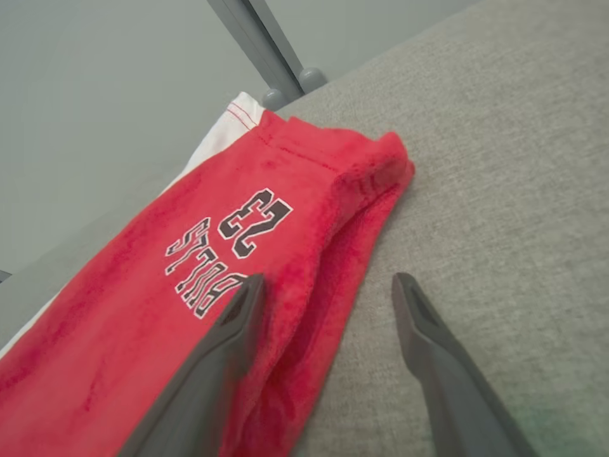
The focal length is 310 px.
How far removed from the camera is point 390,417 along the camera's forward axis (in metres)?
0.08

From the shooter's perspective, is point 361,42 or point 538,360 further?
point 361,42

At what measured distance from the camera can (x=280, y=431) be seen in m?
0.09

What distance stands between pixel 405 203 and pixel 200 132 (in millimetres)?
540

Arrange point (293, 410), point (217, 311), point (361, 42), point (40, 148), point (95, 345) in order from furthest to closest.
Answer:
point (40, 148)
point (361, 42)
point (95, 345)
point (217, 311)
point (293, 410)

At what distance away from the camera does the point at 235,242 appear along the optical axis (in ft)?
0.46

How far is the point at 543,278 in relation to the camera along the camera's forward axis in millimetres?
76

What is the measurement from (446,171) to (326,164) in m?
0.05

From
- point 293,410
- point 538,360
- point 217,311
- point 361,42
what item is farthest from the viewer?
point 361,42

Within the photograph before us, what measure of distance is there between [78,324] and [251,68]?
0.45 m

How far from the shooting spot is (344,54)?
0.48m

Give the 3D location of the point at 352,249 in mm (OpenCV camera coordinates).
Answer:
(17, 8, 110)

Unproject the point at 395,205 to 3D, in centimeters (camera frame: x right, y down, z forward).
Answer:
(3.4, -0.9, 11.7)

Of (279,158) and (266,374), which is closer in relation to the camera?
(266,374)

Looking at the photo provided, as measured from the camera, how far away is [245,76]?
1.666 ft

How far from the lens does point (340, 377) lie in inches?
3.52

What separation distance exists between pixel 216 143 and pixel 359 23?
362mm

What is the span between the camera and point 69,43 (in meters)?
0.46

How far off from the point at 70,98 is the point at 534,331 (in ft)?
2.17

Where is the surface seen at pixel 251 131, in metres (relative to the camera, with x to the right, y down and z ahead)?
(-0.031, -0.057, 0.193)

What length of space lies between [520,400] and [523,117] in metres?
0.09

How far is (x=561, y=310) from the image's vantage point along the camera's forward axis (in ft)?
0.23

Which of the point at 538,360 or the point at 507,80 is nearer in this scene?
the point at 538,360
